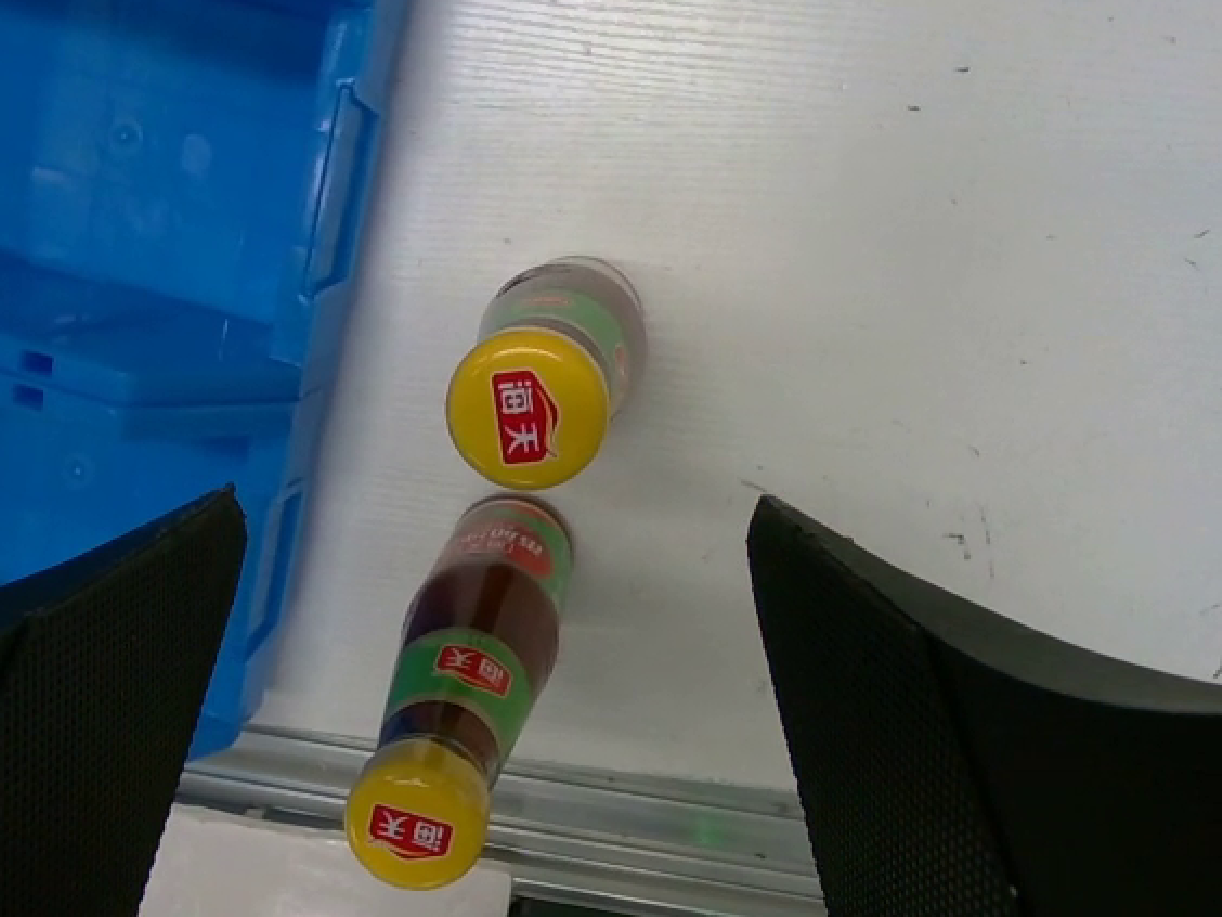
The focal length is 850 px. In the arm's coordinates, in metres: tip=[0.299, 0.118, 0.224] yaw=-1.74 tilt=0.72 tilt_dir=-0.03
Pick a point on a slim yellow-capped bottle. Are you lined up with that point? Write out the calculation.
Slim yellow-capped bottle: at (555, 363)
Where the gripper would land if it went straight down: (513, 478)
Error right in the image: about 0.008 m
Error up in the image: about 0.024 m
Image right, in the arm's axes = (cos(yaw), sin(yaw)) = (cos(-1.74), sin(-1.74)) = (-0.168, -0.986)
Image up, in the arm's axes = (-sin(yaw), cos(yaw)) = (0.986, -0.168)
Move = error right * image right + error up * image up = 0.008 * (-0.168, -0.986) + 0.024 * (0.986, -0.168) = (0.022, -0.012) m
New position = tip + move = (0.299, 0.118) + (0.022, -0.012) = (0.321, 0.106) m
Distance to move = sqrt(0.022^2 + (-0.012)^2) = 0.025 m
Lined up (within 0.02 m)? 0.025 >= 0.02, so no
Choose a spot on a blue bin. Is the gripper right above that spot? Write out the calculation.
Blue bin: at (111, 92)
Where the gripper would land if it went straight down: (513, 478)
Error right in the image: about -0.198 m
Error up in the image: about 0.114 m
Image right, in the arm's axes = (cos(yaw), sin(yaw)) = (cos(-1.74), sin(-1.74)) = (-0.168, -0.986)
Image up, in the arm's axes = (-sin(yaw), cos(yaw)) = (0.986, -0.168)
Move = error right * image right + error up * image up = -0.198 * (-0.168, -0.986) + 0.114 * (0.986, -0.168) = (0.146, 0.176) m
New position = tip + move = (0.299, 0.118) + (0.146, 0.176) = (0.445, 0.294) m
Distance to move = sqrt(0.146^2 + 0.176^2) = 0.229 m
Lined up (within 0.02 m)? 0.229 >= 0.02, so no
